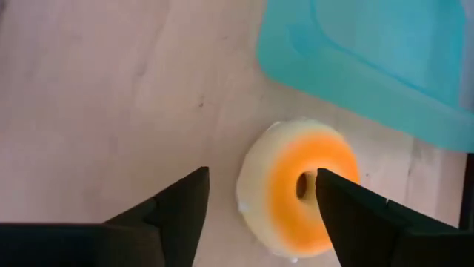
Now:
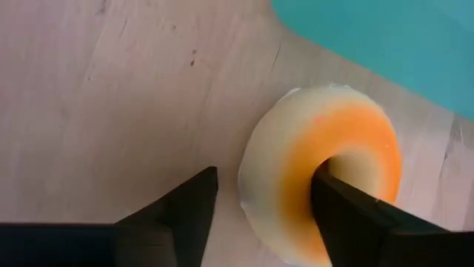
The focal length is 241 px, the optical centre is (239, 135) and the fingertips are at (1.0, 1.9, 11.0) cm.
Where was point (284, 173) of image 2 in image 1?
[267, 182]
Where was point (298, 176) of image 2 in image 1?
[280, 186]
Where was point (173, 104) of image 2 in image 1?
[187, 134]
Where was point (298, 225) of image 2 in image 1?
[283, 222]
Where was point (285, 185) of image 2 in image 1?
[271, 193]
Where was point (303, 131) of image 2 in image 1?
[280, 153]
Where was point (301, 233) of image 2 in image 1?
[286, 228]
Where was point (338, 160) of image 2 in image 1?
[309, 174]
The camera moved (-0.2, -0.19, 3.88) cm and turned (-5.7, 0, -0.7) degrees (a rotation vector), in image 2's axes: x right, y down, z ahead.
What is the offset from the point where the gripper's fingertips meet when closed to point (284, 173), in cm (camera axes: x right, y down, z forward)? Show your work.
Same point in image 1: (267, 182)
Lens distortion: small
Without the rotation = (267, 182) rotated by (5.7, 0, 0.7) degrees = (266, 158)
Disparity in x = 266 − 284 = -18 px
Pixels from centre = 266 − 239 = 27 px
Depth = (focal length × move right − pixels from centre × move ahead) ÷ disparity = (241 × (-0.2) − 27 × 3.88) ÷ (-18) = (-48.2 − 104.76) ÷ (-18) = -152.96 ÷ (-18) = 8.5 cm
Right of the camera = (x − centre x) × depth ÷ focal length = (284 − 239) × 8.5 ÷ 241 = 1.6 cm
Down from the camera = (y − centre y) × depth ÷ focal length = (173 − 135) × 8.5 ÷ 241 = 1.3 cm
From the fingertips = (right, down, depth) − fingertips = (1.6, 1.3, 8.5) − (1.0, 1.9, 11.0) = (0.6, -0.6, -2.5) cm
Would the fingertips close on that exact spot? maybe
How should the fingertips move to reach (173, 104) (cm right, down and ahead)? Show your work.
Same point in image 1: (187, 134)
Lens distortion: small
Without the rotation = (187, 134) rotated by (5.7, 0, 0.7) degrees = (187, 109)
Disparity in x = 187 − 173 = 14 px
Pixels from centre = 187 − 239 = -52 px
Depth = (focal length × move right − pixels from centre × move ahead) ÷ disparity = (241 × (-0.2) − (-52) × 3.88) ÷ 14 = (-48.2 − (-201.76)) ÷ 14 = 153.56 ÷ 14 = 11.0 cm
Right of the camera = (x − centre x) × depth ÷ focal length = (173 − 239) × 11.0 ÷ 241 = -3.0 cm
Down from the camera = (y − centre y) × depth ÷ focal length = (104 − 135) × 11.0 ÷ 241 = -1.4 cm
From the fingertips = (right, down, depth) − fingertips = (-3.0, -1.4, 11.0) − (1.0, 1.9, 11.0) = (-4.0, -3.3, 0.0) cm
Would the fingertips close on that exact spot? no
